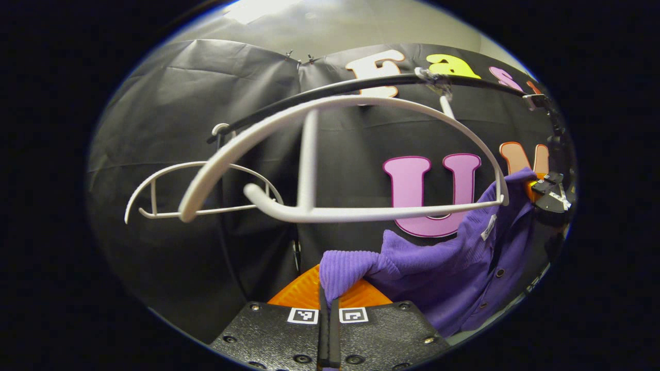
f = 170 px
Find the black curved rail. Give the pixel, then the depth in centimetres. Answer "can't see it" if you can't see it.
(309, 95), 18.2 cm
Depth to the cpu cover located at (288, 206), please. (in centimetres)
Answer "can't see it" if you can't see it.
can't see it
